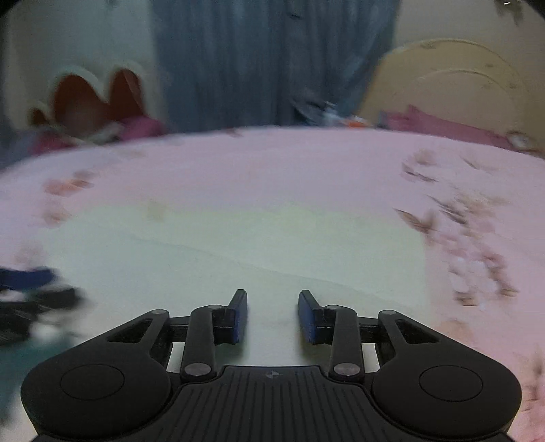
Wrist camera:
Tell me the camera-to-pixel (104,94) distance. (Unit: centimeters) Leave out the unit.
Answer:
120.2
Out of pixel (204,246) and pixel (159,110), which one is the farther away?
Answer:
pixel (159,110)
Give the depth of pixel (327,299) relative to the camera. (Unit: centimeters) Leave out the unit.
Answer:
17.2
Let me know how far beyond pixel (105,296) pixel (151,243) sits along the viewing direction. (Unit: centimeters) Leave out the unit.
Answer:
4.7
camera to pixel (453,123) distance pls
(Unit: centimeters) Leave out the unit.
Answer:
116.6
